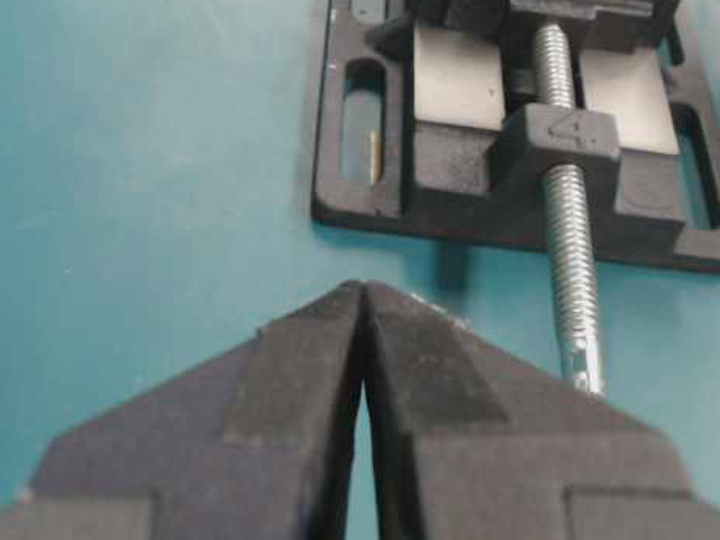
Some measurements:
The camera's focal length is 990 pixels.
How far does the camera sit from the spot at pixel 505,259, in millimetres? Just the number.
365
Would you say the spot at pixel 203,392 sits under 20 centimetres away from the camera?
Yes
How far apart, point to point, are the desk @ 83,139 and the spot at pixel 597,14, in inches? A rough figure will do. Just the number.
8
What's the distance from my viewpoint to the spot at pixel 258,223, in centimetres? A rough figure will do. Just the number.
36
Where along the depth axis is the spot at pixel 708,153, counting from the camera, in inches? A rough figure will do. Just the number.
16
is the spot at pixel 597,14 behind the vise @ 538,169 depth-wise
Yes
